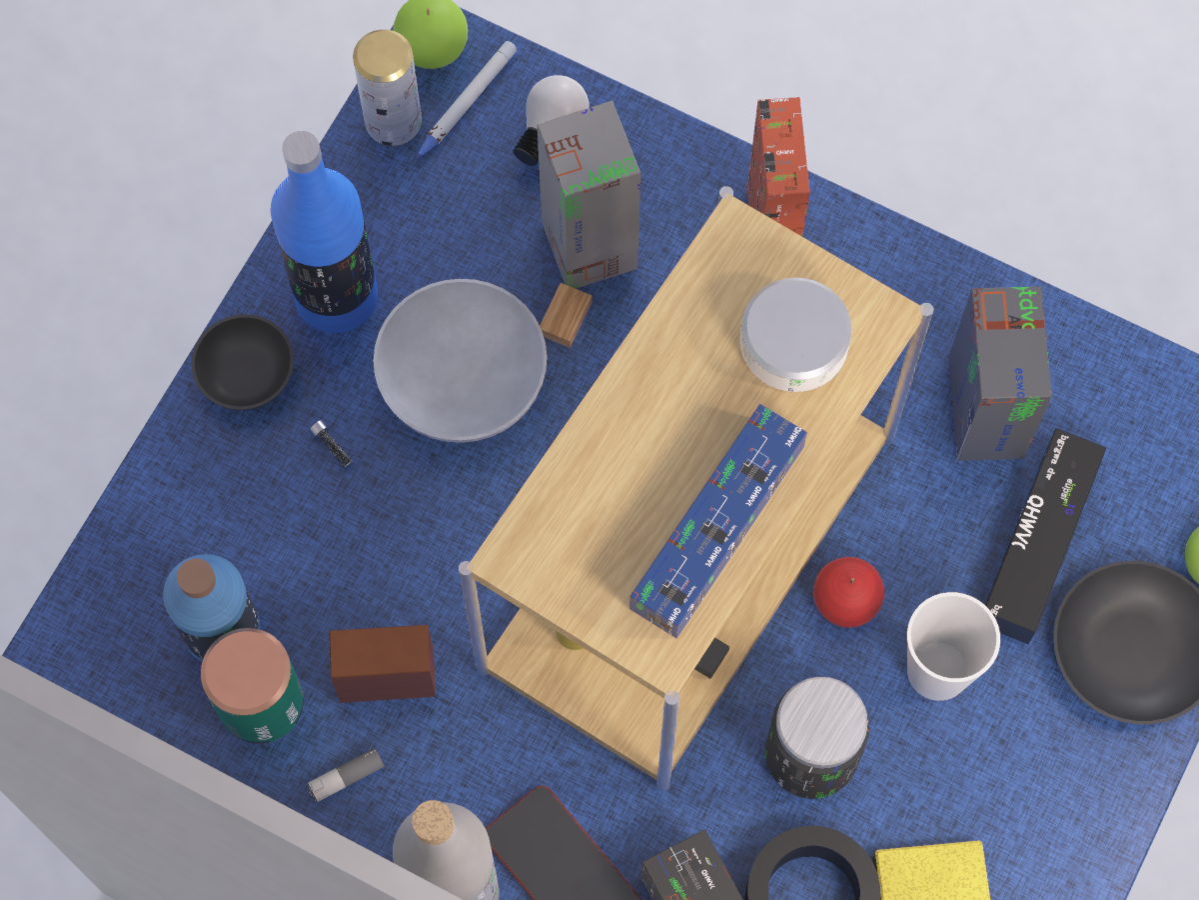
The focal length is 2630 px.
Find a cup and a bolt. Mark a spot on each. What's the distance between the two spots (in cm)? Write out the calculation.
Cup: pixel (950, 644), depth: about 228.4 cm
Bolt: pixel (330, 443), depth: about 234.0 cm
Difference in the image plane: about 57.1 cm
Depth difference = 234.0 - 228.4 = 5.6 cm
Straight-line distance = sqrt(difference in the image plane^2 + depth difference^2) = sqrt(57.1^2 + 5.6^2) = 57.4 cm
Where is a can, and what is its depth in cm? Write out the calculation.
Location: (252, 685)
Opposite edges: (212, 703), (293, 668)
Size in the image = sqrt((293 - 212)^2 + (703 - 668)^2) = 88 px
Actual size: about 7.1 cm
Depth = focal length * actual size / size in the image = 2630 * 7.1 / 88 = 212.2 cm
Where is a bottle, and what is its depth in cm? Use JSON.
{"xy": [448, 850], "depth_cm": 197.7}
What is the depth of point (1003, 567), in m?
2.271
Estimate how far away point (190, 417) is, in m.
2.361
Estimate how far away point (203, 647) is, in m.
2.227
